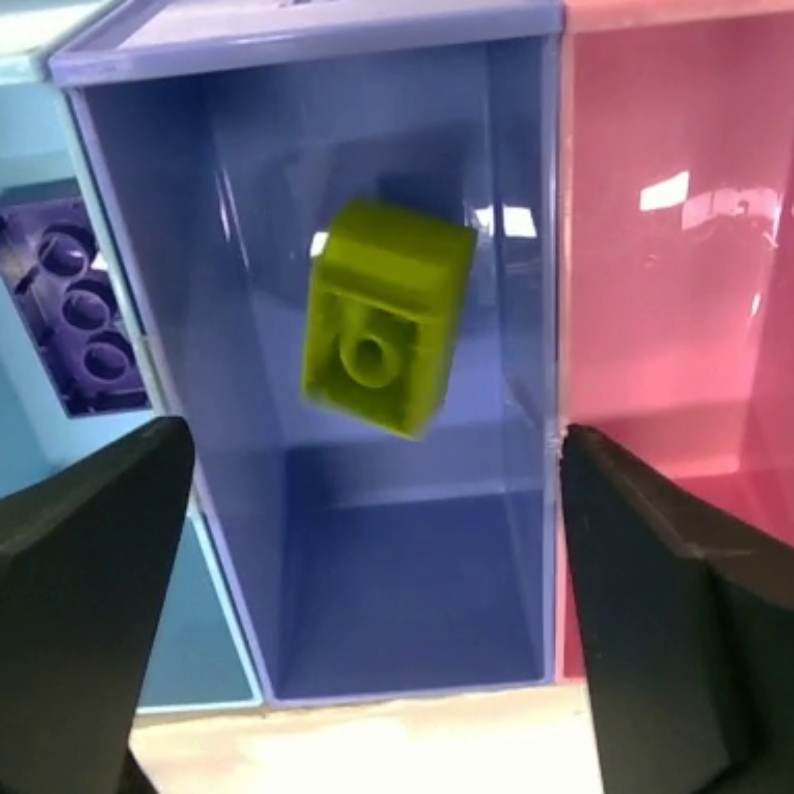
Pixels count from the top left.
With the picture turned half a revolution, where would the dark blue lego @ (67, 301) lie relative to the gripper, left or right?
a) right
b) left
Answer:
a) right
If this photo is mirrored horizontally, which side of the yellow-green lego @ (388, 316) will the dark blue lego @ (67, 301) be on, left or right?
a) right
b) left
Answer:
a) right
